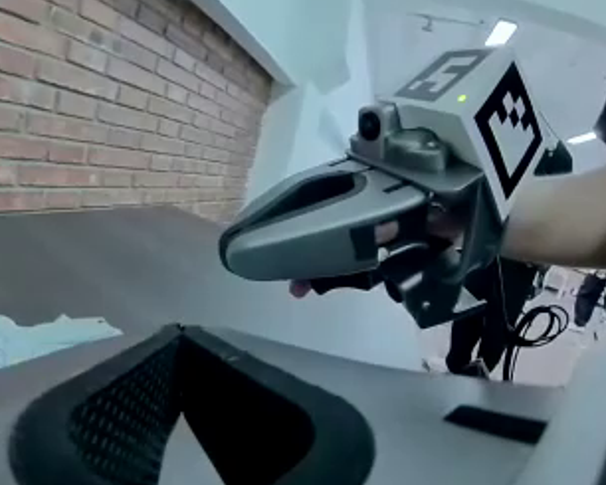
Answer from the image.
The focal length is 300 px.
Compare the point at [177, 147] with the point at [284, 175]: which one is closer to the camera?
the point at [177, 147]

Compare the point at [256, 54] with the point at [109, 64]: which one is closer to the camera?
the point at [109, 64]

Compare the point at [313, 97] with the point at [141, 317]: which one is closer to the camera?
the point at [141, 317]

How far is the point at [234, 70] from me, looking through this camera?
roughly 111.0 cm

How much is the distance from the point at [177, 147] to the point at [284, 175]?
roughly 76.2 cm

